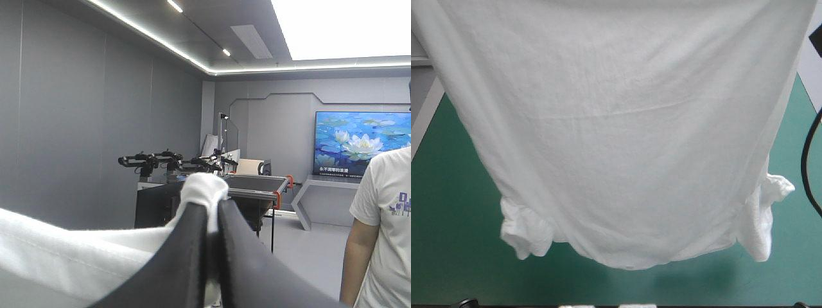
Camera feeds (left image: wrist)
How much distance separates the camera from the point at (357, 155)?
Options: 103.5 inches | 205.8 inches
205.8 inches
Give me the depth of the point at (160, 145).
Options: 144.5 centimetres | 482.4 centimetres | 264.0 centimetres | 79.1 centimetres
482.4 centimetres
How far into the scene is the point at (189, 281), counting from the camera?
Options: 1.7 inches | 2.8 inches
2.8 inches
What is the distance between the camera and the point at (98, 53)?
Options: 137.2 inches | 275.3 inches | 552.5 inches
137.2 inches
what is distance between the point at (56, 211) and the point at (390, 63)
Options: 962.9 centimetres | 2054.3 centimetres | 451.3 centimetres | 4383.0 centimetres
451.3 centimetres
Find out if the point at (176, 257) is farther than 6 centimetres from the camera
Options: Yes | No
Yes
